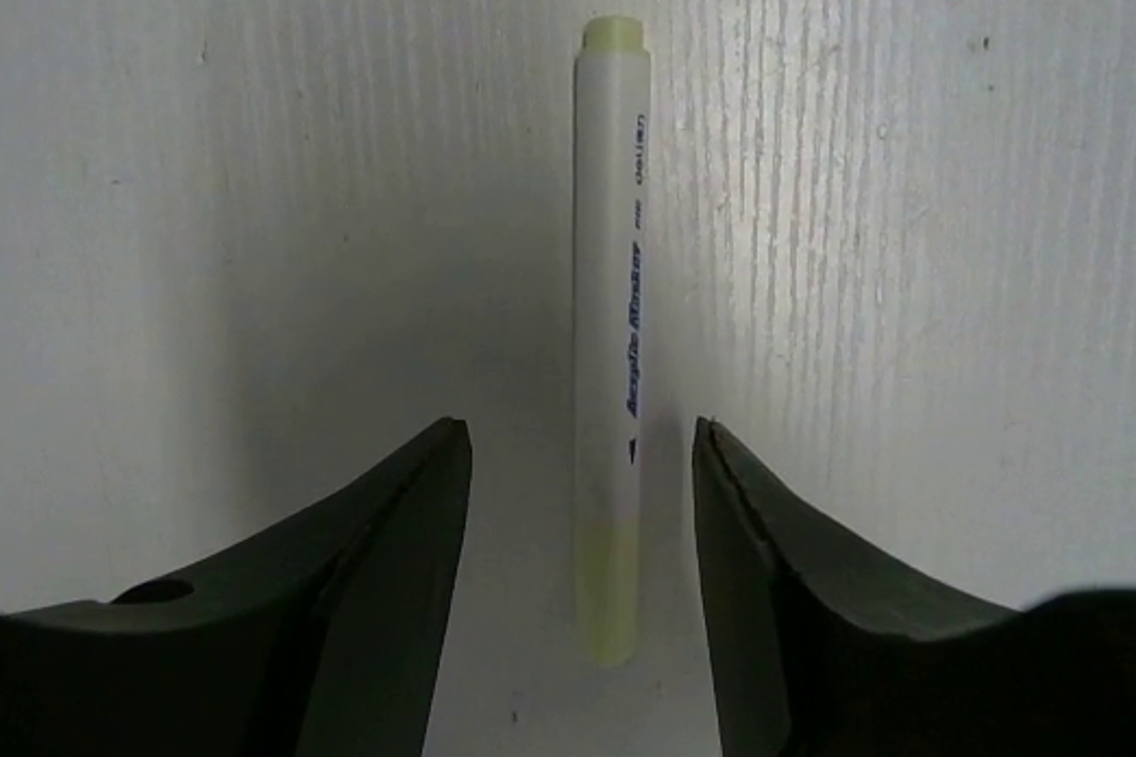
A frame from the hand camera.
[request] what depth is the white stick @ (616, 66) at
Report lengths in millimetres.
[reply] 156 mm
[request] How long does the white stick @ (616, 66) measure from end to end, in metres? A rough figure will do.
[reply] 0.13 m
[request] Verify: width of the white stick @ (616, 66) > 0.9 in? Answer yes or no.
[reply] No
